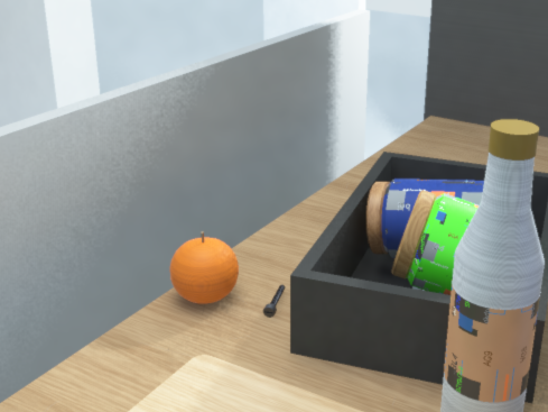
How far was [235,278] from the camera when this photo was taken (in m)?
0.73

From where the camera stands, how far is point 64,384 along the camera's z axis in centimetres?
63.4

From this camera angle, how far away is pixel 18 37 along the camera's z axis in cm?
266.7

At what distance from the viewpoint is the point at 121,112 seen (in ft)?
2.74

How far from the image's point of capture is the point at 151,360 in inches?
25.95

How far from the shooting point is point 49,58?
8.595ft

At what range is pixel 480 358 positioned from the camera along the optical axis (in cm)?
52.5

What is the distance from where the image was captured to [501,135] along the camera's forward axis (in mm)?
476

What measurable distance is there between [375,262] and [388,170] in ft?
0.39

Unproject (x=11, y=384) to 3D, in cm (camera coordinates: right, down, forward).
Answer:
(-25.5, 17.4, 79.5)

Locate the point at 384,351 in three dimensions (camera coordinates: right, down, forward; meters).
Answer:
(0.089, 0.117, 0.627)

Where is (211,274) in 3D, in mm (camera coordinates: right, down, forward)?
(-55, 61, 706)

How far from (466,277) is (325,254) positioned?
18.2 cm

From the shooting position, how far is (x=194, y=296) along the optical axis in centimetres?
71.5
